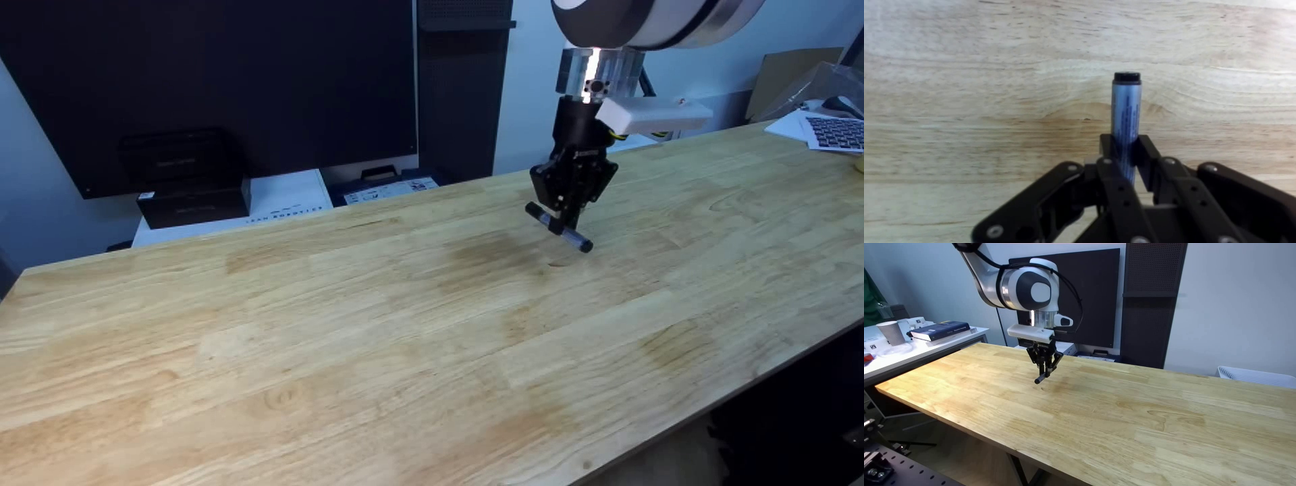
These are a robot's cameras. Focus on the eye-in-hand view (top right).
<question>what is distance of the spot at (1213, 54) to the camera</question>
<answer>About 21.7 cm.</answer>
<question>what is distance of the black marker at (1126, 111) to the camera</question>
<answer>About 15.5 cm.</answer>
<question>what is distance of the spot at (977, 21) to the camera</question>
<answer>About 19.3 cm.</answer>
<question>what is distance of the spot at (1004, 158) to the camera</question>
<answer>About 21.7 cm.</answer>
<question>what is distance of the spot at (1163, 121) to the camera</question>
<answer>About 22.6 cm.</answer>
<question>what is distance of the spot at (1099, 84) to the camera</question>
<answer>About 21.3 cm.</answer>
